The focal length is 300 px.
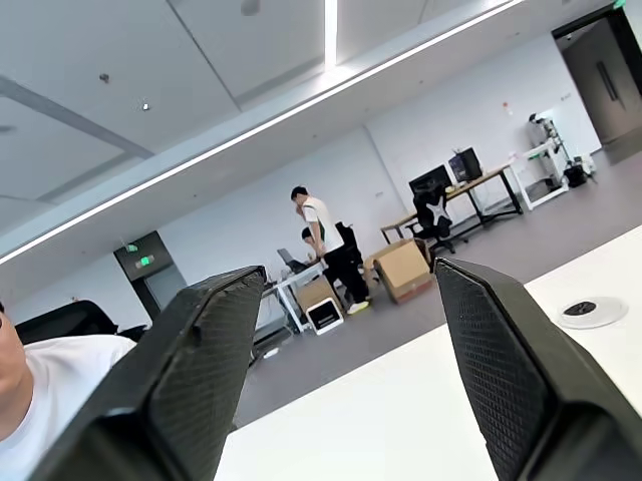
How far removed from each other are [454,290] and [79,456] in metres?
0.086

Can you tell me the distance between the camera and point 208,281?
0.078 meters

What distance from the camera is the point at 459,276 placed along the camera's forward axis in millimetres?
81

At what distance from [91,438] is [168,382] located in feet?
0.041

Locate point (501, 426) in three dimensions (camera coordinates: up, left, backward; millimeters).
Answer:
(-36, -35, -65)

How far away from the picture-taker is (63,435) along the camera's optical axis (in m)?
0.046

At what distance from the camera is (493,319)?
65 mm

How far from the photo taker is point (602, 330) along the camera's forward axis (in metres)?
0.320

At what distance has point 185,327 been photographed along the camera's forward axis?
0.061 metres

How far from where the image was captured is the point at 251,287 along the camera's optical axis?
0.091m

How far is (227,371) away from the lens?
7.5 centimetres

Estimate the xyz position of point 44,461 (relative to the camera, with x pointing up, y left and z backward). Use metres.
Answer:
(-0.031, 0.043, -0.044)

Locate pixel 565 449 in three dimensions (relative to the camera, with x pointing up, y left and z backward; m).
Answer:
(-0.032, -0.038, -0.049)

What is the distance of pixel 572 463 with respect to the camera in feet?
0.161
